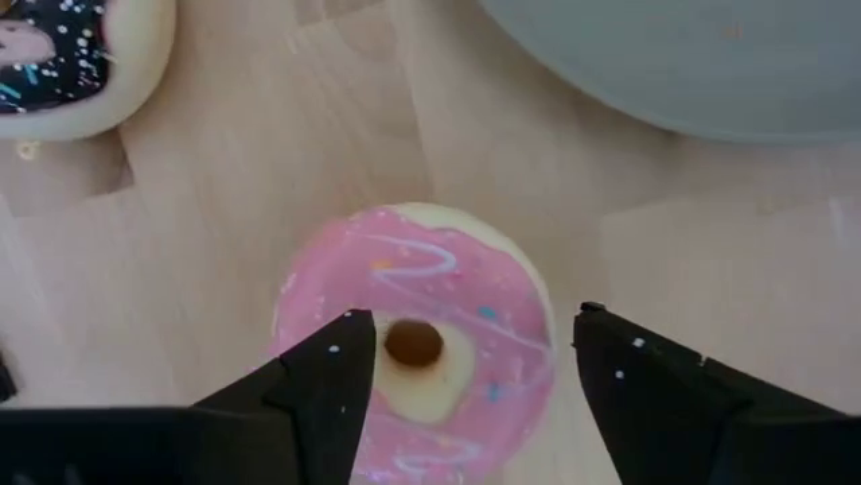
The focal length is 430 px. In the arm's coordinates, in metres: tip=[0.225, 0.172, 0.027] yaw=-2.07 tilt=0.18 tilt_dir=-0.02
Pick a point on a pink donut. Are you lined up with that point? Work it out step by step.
Pink donut: at (410, 262)
Where the gripper would land: (475, 313)
Error right in the image ≈ -0.017 m
Error up in the image ≈ 0.014 m
Image right, in the arm's axes = (cos(yaw), sin(yaw)) = (cos(-2.07), sin(-2.07)) = (-0.479, -0.878)
Image up, in the arm's axes = (-sin(yaw), cos(yaw)) = (0.878, -0.479)
Move = error right × image right + error up × image up = -0.017 × (-0.479, -0.878) + 0.014 × (0.878, -0.479) = (0.020, 0.008) m
Target = tip + move = (0.225, 0.172) + (0.020, 0.008) = (0.245, 0.180) m
Distance to move = √(0.020² + 0.008²) = 0.022 m
Lined up (within 0.02 m)? 0.022 ≥ 0.02, so no
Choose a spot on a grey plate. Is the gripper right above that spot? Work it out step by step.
Grey plate: at (728, 69)
Where the gripper would land: (475, 313)
Error right in the image ≈ 0.064 m
Error up in the image ≈ 0.063 m
Image right, in the arm's axes = (cos(yaw), sin(yaw)) = (cos(-2.07), sin(-2.07)) = (-0.479, -0.878)
Image up, in the arm's axes = (-sin(yaw), cos(yaw)) = (0.878, -0.479)
Move = error right × image right + error up × image up = 0.064 × (-0.479, -0.878) + 0.063 × (0.878, -0.479) = (0.025, -0.086) m
Target = tip + move = (0.225, 0.172) + (0.025, -0.086) = (0.250, 0.086) m
Distance to move = √(0.025² + (-0.086)²) = 0.090 m
Lined up (within 0.02 m)? 0.090 ≥ 0.02, so no
